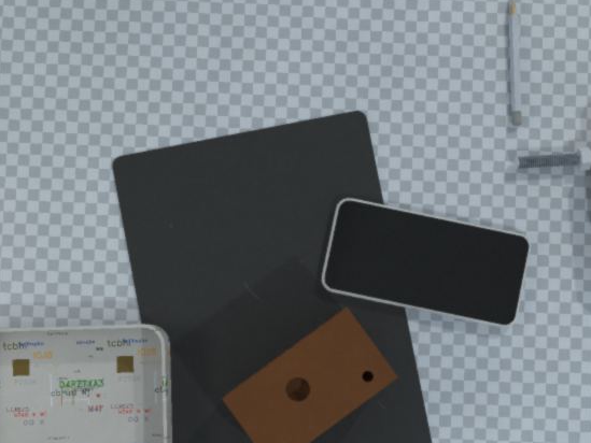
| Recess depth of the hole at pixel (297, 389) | 0.009 m |
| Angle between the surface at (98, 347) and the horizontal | 0° |
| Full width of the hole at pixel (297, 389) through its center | 0.017 m |
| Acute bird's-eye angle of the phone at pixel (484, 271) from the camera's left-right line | 12° |
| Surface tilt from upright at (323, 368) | 90° |
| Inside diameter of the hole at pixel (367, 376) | 0.008 m |
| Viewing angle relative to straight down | 7° |
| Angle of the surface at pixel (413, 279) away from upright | 90° |
